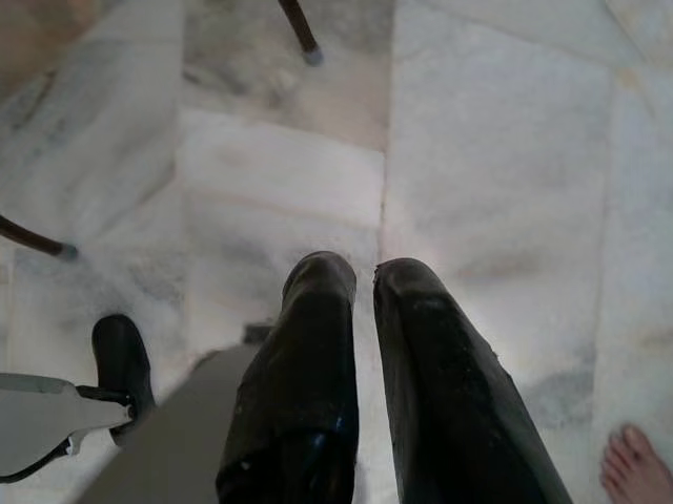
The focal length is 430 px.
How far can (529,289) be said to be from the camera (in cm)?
63.1

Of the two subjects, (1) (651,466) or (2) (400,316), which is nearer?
(2) (400,316)

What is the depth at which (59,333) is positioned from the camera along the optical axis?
2.100 ft

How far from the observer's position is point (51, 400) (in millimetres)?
431

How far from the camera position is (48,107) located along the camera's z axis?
0.639 m

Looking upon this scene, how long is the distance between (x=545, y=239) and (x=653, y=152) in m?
0.206

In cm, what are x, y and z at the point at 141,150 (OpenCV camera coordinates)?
(-29.3, -14.8, 63.3)

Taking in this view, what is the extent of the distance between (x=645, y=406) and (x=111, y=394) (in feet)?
2.486

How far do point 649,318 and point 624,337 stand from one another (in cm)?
4.7

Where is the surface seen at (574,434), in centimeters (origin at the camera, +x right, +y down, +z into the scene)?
(35.9, 27.9, 63.3)

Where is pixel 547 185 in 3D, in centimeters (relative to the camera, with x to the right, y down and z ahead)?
(31.5, -9.5, 62.8)

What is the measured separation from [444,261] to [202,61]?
470 millimetres

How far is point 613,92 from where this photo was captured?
0.625 metres

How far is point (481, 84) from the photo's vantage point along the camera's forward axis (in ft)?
2.050

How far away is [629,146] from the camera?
0.626 metres

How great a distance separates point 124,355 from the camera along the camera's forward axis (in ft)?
1.986

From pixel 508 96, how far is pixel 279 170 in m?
0.359

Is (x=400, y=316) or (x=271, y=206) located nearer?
(x=400, y=316)

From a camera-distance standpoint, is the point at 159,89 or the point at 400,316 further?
the point at 159,89

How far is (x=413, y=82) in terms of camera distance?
62.5 centimetres

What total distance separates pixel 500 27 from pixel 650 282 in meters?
0.442
